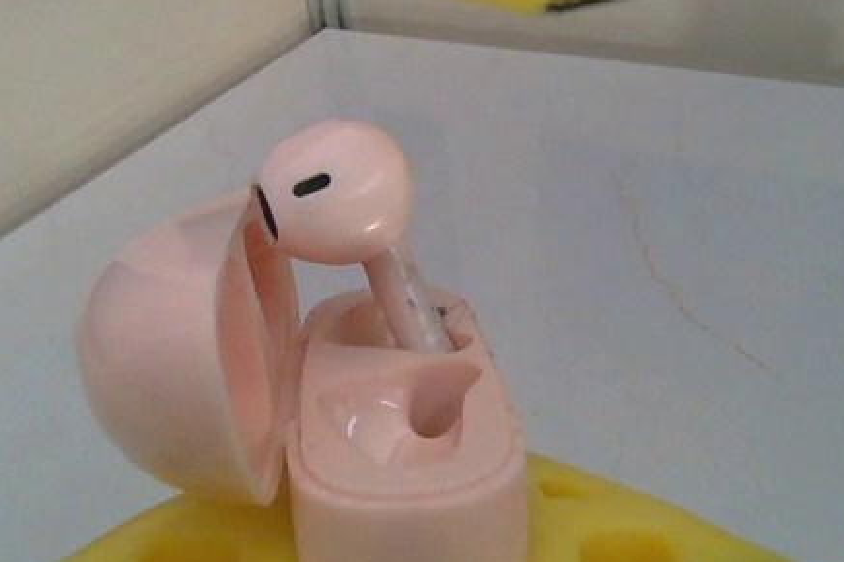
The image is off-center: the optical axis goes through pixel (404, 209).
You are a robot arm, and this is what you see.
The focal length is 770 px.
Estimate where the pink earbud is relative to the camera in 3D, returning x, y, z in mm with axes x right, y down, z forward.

(-7, -2, 75)

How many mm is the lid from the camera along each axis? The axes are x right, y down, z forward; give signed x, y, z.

(-18, 10, 64)

